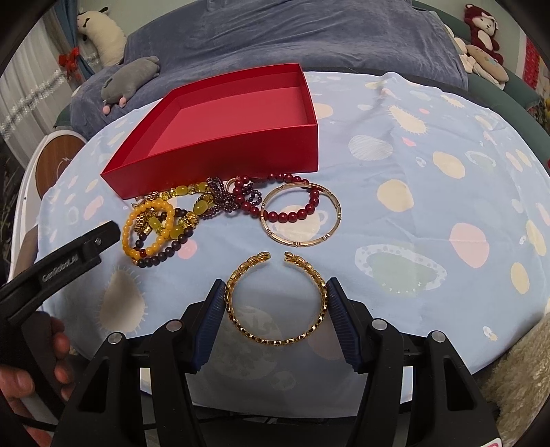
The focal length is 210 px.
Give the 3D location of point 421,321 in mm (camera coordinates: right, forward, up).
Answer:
(95, 106, -59)

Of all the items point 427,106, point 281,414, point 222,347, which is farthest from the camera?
point 427,106

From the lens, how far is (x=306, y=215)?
0.533 feet

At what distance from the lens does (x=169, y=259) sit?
0.162m

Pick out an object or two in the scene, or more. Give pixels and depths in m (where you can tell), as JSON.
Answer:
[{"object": "dark red bead bracelet", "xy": [292, 214]}, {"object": "yellow bead bracelet", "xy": [128, 224]}, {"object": "red open box", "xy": [223, 154], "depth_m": 0.170}, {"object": "blue spotted cloth", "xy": [429, 206], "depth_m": 0.151}, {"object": "gold chain-link open bangle", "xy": [275, 341]}, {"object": "plain gold bangle", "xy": [303, 242]}]

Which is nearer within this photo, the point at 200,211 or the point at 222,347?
the point at 222,347

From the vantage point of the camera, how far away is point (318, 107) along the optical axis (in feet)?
0.856

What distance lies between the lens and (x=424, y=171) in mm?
172

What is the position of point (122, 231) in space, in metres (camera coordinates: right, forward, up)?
(-0.166, 0.188, 0.000)

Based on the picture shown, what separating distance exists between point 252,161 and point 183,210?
0.077 m

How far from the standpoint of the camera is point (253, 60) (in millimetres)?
690

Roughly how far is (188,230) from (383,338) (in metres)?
0.159

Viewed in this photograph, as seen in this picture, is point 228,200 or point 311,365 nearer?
point 311,365

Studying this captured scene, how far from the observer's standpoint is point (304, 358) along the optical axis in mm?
110

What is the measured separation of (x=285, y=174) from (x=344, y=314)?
0.134 metres

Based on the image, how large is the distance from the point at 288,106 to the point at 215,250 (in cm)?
23.3

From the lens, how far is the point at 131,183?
0.195m

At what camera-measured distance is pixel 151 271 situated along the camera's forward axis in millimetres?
158
